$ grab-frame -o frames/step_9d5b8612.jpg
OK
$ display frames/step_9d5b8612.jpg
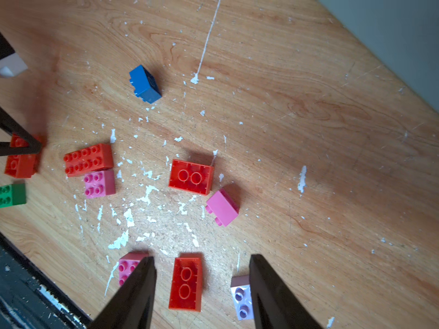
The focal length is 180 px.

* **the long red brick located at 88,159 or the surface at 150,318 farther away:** long red brick located at 88,159
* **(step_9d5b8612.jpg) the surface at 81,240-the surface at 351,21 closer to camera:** surface at 351,21
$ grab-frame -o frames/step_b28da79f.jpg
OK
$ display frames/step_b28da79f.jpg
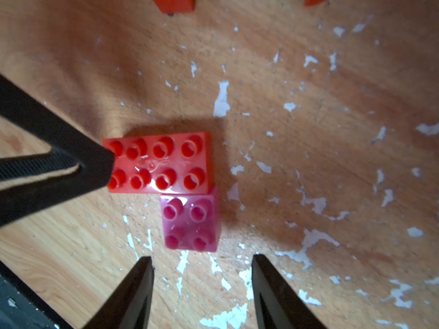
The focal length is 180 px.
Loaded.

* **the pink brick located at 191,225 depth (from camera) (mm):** 103
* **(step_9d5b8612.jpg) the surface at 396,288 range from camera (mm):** 202
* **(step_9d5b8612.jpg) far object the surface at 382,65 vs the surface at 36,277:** surface at 36,277
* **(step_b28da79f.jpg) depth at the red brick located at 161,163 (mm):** 101
